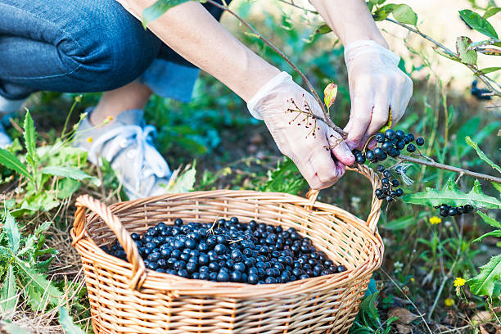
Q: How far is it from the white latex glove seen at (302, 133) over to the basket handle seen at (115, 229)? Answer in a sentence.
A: The straight-line distance between the white latex glove seen at (302, 133) and the basket handle seen at (115, 229) is 278 mm.
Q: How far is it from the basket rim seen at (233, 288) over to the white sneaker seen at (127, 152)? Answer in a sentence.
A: The straight-line distance between the basket rim seen at (233, 288) and the white sneaker seen at (127, 152) is 489 mm.
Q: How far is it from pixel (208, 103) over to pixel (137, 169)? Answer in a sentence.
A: The straight-line distance between pixel (208, 103) and pixel (137, 169) is 452 mm.
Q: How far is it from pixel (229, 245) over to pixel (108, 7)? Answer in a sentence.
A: The straight-line distance between pixel (229, 245) and pixel (108, 7) is 399 mm.
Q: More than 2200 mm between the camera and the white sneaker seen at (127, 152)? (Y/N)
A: N
